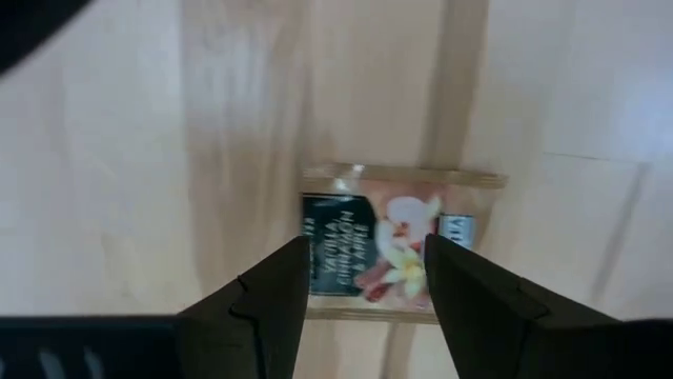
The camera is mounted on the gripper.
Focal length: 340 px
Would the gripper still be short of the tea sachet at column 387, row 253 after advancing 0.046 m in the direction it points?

Nope

